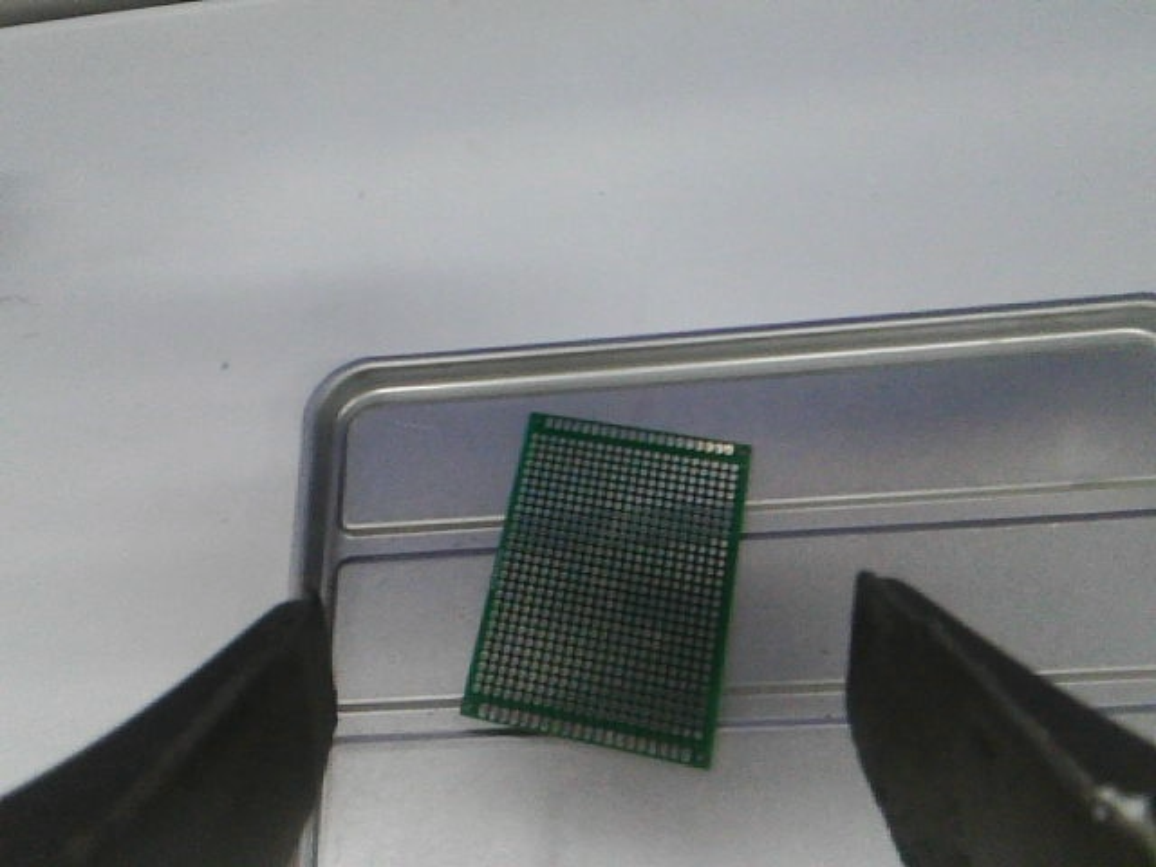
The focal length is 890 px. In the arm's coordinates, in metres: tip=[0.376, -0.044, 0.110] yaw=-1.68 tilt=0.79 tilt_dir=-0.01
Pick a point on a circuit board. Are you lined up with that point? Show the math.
Circuit board: pixel (615, 586)
Where the gripper would land, going straight down: (640, 730)
Offset right in the picture: about -0.005 m
Offset up in the picture: about 0.035 m
Picture right, in the arm's axes = (cos(yaw), sin(yaw)) = (cos(-1.68), sin(-1.68)) = (-0.109, -0.994)
Picture up, in the arm's axes = (-sin(yaw), cos(yaw)) = (0.994, -0.109)
Move = offset right * picture right + offset up * picture up = -0.005 * (-0.109, -0.994) + 0.035 * (0.994, -0.109) = (0.035, 0.001) m
Goal = tip + move = (0.376, -0.044) + (0.035, 0.001) = (0.411, -0.043) m
Length of the move = sqrt(0.035^2 + 0.001^2) = 0.035 m
Lined up (within 0.02 m)? 0.035 >= 0.02, so no
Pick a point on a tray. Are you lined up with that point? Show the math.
Tray: pixel (363, 407)
Where the gripper would land, going straight down: (640, 730)
Offset right in the picture: about -0.074 m
Offset up in the picture: about 0.087 m
Picture right, in the arm's axes = (cos(yaw), sin(yaw)) = (cos(-1.68), sin(-1.68)) = (-0.109, -0.994)
Picture up, in the arm's axes = (-sin(yaw), cos(yaw)) = (0.994, -0.109)
Move = offset right * picture right + offset up * picture up = -0.074 * (-0.109, -0.994) + 0.087 * (0.994, -0.109) = (0.095, 0.064) m
Goal = tip + move = (0.376, -0.044) + (0.095, 0.064) = (0.471, 0.020) m
Length of the move = sqrt(0.095^2 + 0.064^2) = 0.115 m
Lined up (within 0.02 m)? 0.115 >= 0.02, so no
